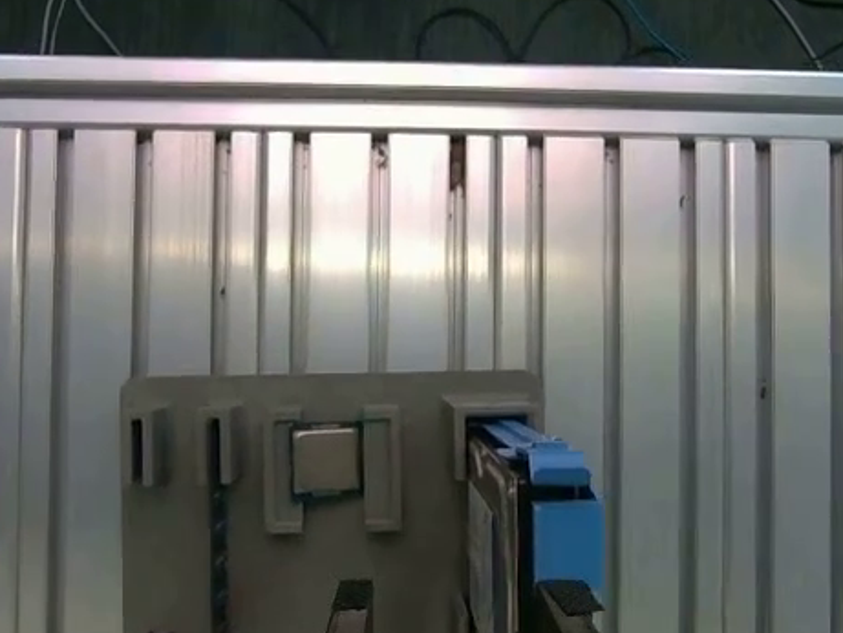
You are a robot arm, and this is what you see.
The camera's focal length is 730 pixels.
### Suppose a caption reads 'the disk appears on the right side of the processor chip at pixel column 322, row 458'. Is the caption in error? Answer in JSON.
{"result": "no"}

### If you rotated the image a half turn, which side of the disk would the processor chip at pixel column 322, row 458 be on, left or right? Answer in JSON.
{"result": "right"}

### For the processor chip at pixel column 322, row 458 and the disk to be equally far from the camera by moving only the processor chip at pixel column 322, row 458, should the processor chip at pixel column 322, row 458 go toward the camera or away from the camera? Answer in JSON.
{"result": "toward the camera"}

